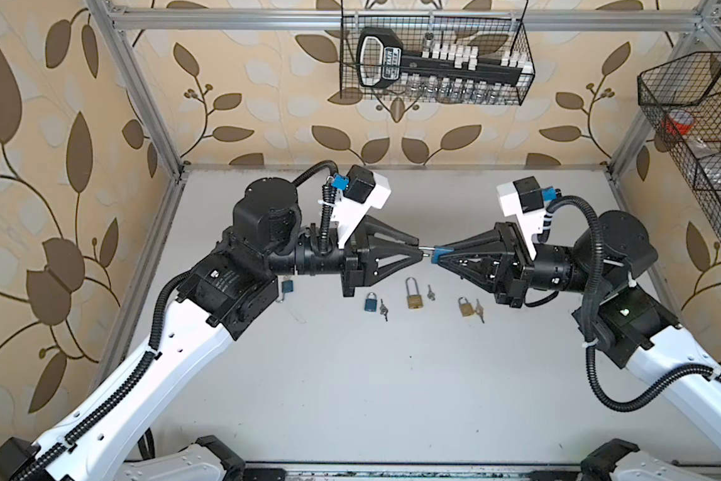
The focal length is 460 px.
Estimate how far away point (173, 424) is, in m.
0.829
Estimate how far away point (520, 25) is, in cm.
92.1
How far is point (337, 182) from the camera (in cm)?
50.7
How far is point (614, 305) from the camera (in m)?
0.536
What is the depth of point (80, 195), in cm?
88.5
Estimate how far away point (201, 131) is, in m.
1.188
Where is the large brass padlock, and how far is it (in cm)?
(415, 300), 97.2 cm
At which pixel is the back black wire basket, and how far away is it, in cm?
(423, 49), 83.2 cm
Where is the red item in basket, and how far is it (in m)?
(680, 121), 0.893 m
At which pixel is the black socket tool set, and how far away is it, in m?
(441, 70), 0.847 m
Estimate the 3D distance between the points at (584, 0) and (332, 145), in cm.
64.6
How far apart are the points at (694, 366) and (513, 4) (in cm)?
73.1
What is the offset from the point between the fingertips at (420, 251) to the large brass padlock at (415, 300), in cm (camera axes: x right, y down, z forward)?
3.3, 13.5, 39.0
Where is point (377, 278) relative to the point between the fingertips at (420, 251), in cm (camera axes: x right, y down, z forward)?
-5.5, 3.1, -1.9
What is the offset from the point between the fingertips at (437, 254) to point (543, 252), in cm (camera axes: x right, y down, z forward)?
12.5, -0.4, -1.9
